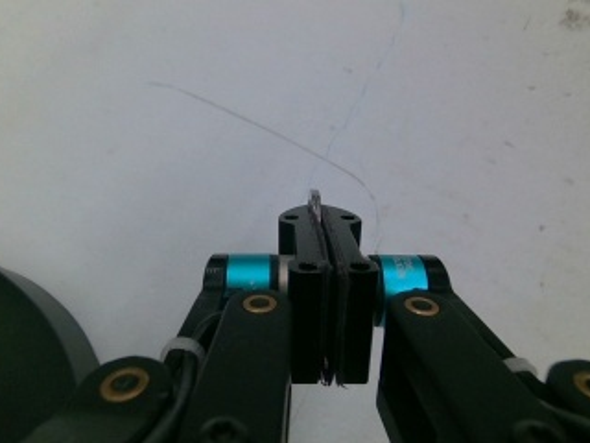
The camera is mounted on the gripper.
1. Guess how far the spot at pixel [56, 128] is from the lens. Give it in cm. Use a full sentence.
From where the picture was taken, the spot at pixel [56, 128] is about 18.0 centimeters away.
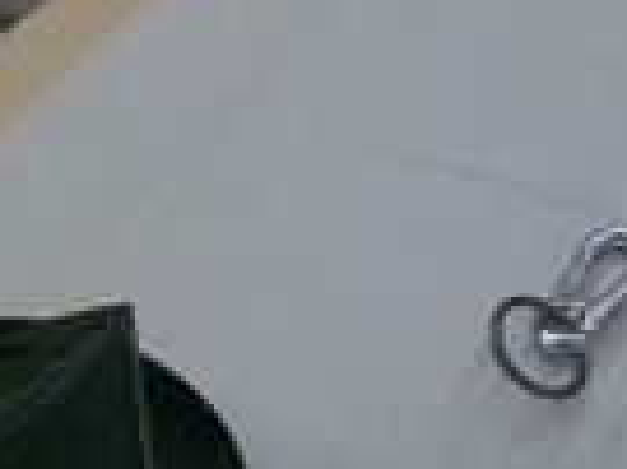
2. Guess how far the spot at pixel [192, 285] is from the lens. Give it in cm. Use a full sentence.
From where the picture was taken, the spot at pixel [192, 285] is about 30.8 centimeters away.
